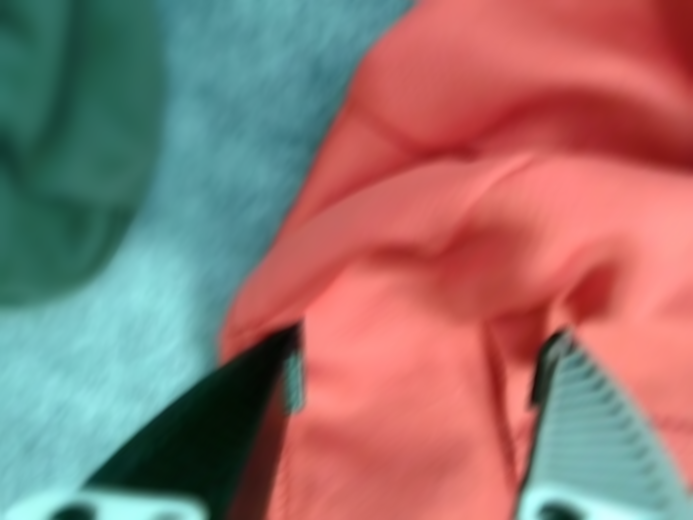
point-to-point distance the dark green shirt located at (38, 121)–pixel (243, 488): 8.0cm
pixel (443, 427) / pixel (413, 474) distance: 1.5cm
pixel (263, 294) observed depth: 12.3cm
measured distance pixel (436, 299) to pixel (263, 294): 4.0cm
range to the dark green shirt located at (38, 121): 10.7cm
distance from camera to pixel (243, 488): 8.4cm
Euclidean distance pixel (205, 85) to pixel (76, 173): 3.3cm
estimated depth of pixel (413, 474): 14.5cm
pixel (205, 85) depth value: 12.0cm
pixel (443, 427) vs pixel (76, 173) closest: pixel (76, 173)
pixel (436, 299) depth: 12.9cm
